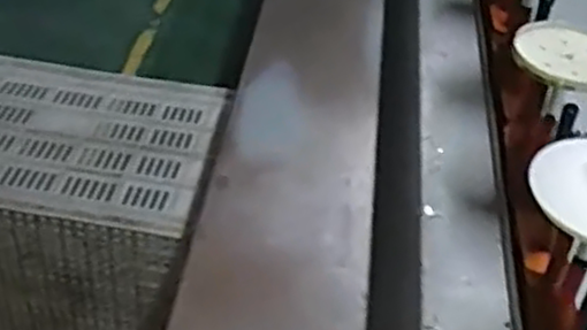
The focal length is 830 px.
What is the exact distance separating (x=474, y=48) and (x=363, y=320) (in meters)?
0.416

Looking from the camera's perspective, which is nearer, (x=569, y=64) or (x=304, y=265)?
(x=569, y=64)

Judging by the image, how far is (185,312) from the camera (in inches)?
40.26

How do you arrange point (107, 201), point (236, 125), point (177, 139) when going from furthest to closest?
1. point (177, 139)
2. point (107, 201)
3. point (236, 125)

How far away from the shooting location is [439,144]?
3.319 feet

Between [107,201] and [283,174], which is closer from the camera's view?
[283,174]

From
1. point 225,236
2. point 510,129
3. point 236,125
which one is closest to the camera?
point 510,129

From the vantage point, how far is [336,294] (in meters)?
1.063

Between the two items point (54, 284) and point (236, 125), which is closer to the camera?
point (236, 125)

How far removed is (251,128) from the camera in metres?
1.283

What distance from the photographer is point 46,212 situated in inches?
56.09

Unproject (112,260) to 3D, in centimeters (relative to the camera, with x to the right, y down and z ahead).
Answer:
(-32.0, 16.8, 148.1)

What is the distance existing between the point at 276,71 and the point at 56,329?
688mm

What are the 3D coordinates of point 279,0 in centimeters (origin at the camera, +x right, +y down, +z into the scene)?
(-2.8, -32.2, 162.2)

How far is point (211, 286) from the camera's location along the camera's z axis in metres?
1.056

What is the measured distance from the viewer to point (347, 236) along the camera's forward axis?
1.157m

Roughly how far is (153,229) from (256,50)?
1.306ft

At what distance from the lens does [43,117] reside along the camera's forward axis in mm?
1588

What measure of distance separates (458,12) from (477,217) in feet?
1.397

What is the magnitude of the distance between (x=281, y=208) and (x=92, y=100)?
0.629 meters

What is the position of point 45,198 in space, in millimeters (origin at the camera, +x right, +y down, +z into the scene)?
(-419, 56, 1415)

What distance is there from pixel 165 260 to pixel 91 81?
0.447 metres

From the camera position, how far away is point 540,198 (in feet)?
2.203
